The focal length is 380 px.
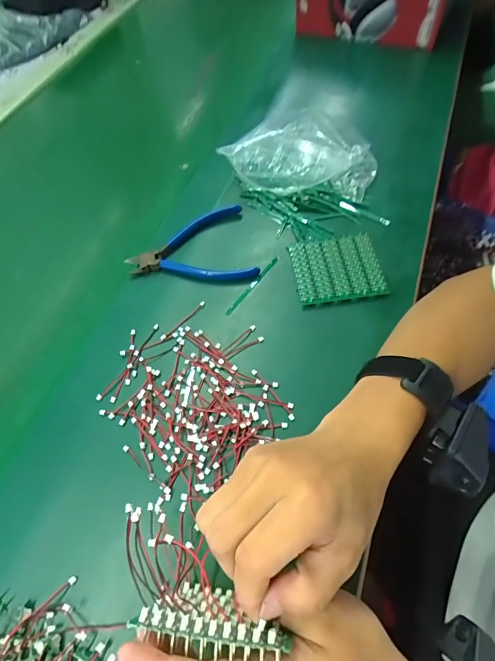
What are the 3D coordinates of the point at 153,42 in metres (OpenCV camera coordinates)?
(-0.237, -0.727, 0.959)

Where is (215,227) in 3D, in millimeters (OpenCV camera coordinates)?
(-38, -122, 450)

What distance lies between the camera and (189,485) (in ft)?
1.001

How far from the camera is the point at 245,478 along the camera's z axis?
0.687 feet

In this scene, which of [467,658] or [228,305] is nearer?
[467,658]

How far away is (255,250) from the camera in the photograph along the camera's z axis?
43.9 cm

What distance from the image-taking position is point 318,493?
0.184 m

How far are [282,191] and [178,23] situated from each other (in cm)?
75.1

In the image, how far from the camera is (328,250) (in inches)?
16.39

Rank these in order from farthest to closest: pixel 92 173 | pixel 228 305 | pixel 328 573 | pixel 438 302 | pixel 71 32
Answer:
pixel 92 173
pixel 71 32
pixel 228 305
pixel 438 302
pixel 328 573

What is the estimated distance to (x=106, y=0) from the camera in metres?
0.887

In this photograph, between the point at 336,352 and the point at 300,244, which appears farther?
the point at 300,244

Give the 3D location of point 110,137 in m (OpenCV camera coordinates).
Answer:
(-0.444, -0.626, 1.236)

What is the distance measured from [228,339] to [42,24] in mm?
876

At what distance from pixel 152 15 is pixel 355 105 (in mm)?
598

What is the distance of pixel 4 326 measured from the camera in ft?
3.148

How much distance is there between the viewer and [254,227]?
0.457 meters

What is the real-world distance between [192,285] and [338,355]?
0.555ft

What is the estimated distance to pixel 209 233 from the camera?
444 mm

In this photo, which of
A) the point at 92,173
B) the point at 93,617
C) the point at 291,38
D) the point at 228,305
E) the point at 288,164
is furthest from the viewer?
the point at 92,173

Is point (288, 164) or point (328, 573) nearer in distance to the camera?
point (328, 573)

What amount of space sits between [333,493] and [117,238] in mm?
1515

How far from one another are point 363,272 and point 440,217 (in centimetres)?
63.7
